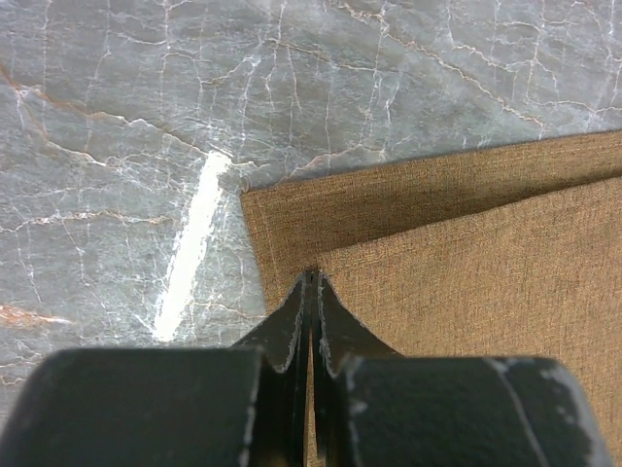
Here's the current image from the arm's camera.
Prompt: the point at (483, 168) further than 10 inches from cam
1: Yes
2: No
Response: 2: No

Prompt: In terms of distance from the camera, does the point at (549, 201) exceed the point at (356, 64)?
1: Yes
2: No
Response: 1: Yes

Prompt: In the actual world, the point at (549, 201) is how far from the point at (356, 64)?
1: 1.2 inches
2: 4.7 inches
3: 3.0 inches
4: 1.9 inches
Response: 2: 4.7 inches

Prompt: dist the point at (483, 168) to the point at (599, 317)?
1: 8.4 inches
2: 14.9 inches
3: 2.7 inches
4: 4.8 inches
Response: 4: 4.8 inches

